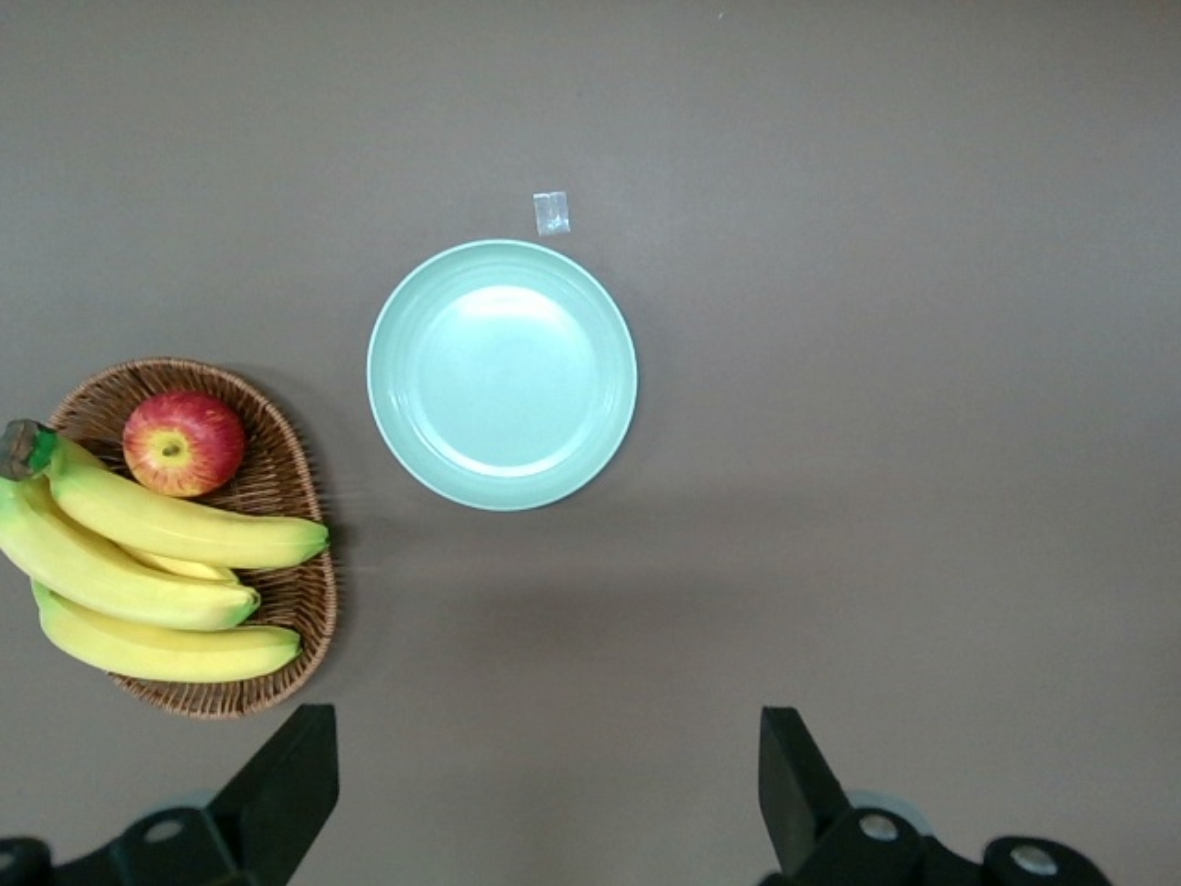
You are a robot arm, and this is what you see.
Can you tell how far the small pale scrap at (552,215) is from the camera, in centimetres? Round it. 53 cm from the camera.
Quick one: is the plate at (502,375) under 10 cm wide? No
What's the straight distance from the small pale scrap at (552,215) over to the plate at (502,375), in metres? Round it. Straight line: 0.12 m.
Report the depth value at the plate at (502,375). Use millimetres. Approximately 541 mm.
